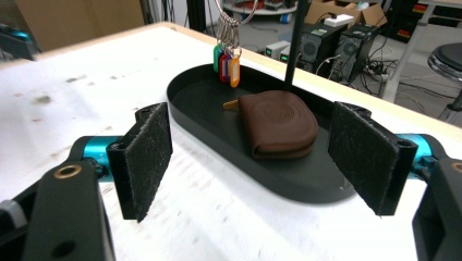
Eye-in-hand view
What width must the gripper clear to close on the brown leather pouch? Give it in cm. 9
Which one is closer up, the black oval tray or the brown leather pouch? brown leather pouch
